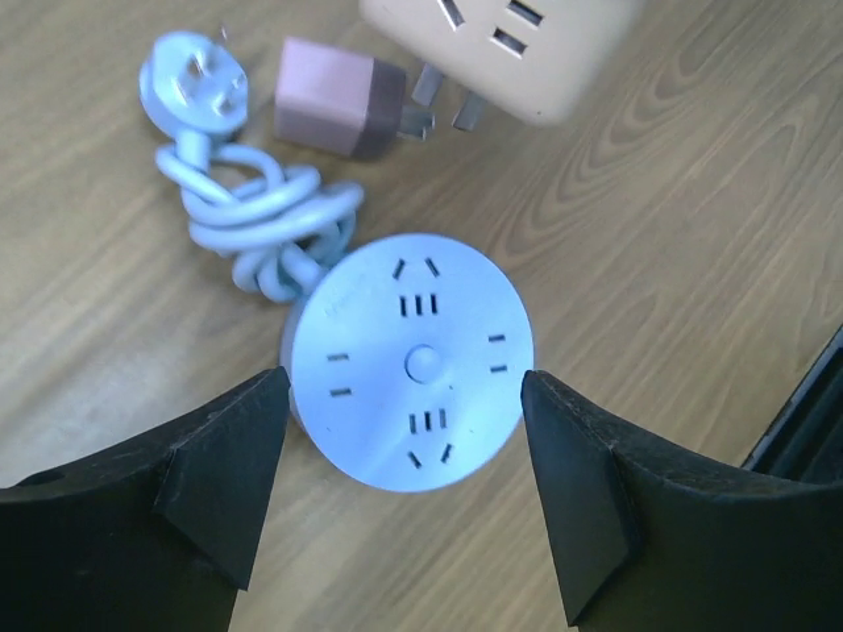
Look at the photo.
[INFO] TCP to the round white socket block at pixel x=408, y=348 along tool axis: 2 centimeters
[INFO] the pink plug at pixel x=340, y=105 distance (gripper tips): 10 centimeters
